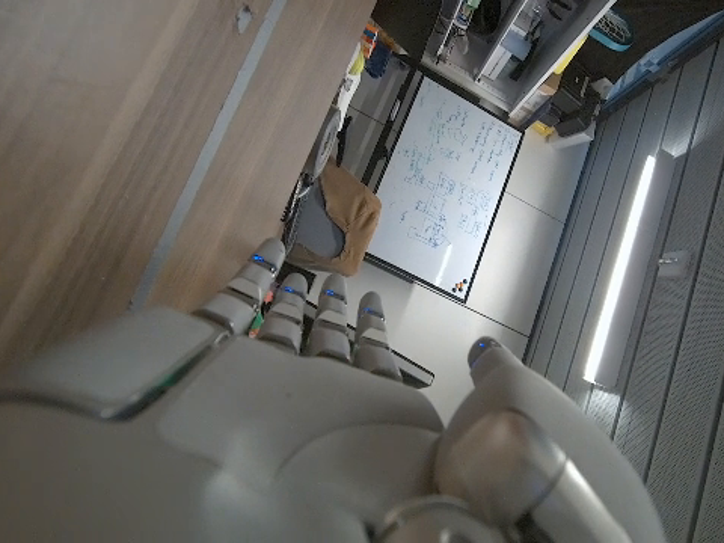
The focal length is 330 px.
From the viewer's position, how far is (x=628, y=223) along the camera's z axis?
1.66 meters

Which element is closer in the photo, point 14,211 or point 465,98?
point 14,211

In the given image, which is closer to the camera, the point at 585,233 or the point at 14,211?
the point at 14,211

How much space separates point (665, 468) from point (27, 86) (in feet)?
6.14

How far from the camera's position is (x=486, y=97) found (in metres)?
2.17

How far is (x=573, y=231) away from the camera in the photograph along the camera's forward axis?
7.464 ft

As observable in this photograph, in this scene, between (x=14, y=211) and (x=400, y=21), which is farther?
(x=400, y=21)

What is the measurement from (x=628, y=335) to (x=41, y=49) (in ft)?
6.86

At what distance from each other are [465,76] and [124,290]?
95.17 inches

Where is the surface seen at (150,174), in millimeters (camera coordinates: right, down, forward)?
(-120, -51, 209)

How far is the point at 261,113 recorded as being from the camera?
1.039 ft

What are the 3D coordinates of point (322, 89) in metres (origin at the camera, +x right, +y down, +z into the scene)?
(-0.050, -0.223, 0.458)

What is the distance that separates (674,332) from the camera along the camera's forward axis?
1.34m

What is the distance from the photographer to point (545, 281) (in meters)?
2.35

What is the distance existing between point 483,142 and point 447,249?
691 millimetres

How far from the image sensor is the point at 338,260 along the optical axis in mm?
1651

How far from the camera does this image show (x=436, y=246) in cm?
204.4

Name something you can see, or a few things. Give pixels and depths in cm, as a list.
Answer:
- vertical light strip (620,272): 159.1 cm
